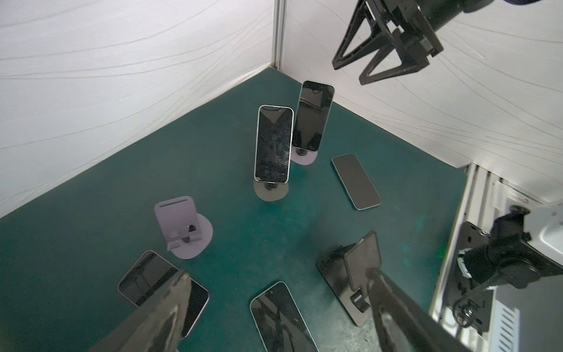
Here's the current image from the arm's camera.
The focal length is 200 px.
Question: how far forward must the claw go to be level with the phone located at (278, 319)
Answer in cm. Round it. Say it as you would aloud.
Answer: thirteen centimetres

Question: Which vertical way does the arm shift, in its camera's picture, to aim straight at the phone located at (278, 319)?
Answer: down

